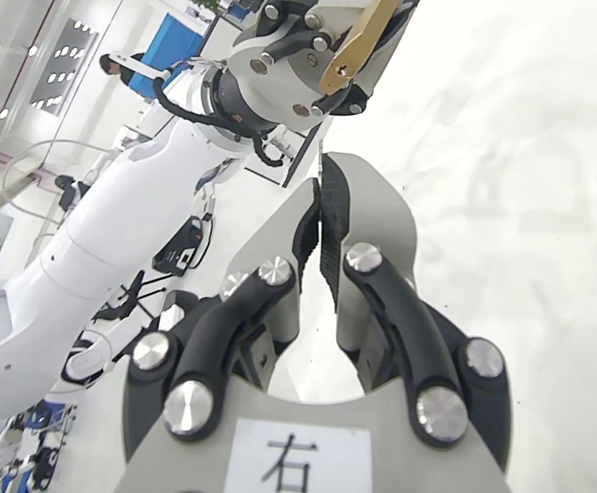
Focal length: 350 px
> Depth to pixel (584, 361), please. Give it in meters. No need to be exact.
It's roughly 0.2 meters from the lens.
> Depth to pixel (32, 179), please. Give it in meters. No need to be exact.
It's roughly 6.0 meters from the lens.
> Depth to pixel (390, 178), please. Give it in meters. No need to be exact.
It's roughly 0.4 meters from the lens.
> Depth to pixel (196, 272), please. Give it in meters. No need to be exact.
It's roughly 3.2 meters from the lens.
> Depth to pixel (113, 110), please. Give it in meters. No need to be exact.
It's roughly 5.9 meters from the lens.
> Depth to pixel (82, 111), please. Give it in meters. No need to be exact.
It's roughly 5.8 meters from the lens.
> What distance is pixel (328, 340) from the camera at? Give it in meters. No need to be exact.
It's about 0.4 meters away.
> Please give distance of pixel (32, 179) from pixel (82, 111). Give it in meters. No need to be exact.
Around 1.6 meters, point to point.
